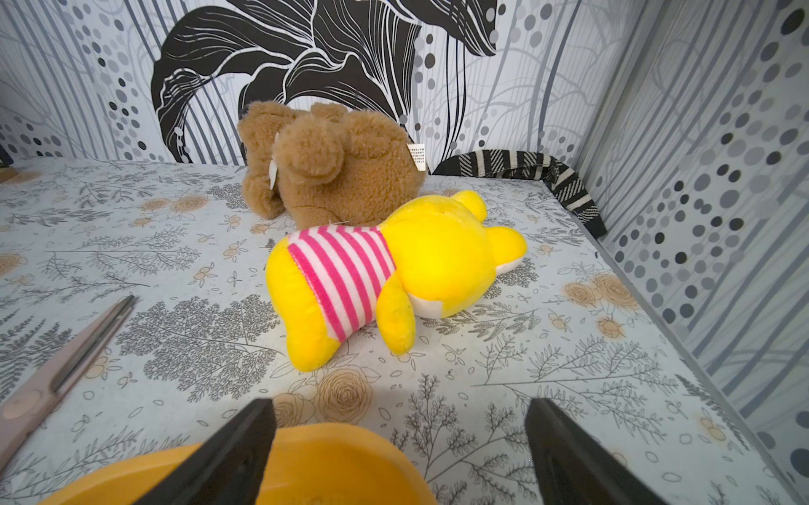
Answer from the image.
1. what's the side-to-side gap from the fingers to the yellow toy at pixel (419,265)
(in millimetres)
Probably 12 mm right.
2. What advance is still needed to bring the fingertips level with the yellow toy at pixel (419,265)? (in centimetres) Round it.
11 cm along the approach axis.
